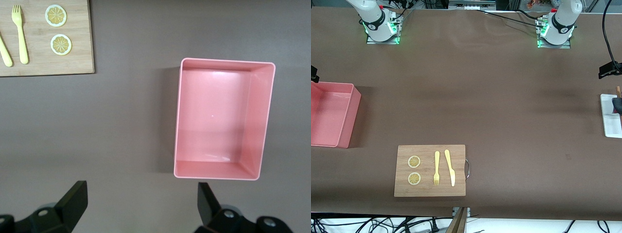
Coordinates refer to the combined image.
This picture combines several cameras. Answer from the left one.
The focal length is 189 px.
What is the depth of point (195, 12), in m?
0.54
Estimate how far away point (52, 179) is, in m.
0.62
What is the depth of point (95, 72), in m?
0.57
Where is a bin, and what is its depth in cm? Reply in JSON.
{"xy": [218, 119], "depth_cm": 59.1}
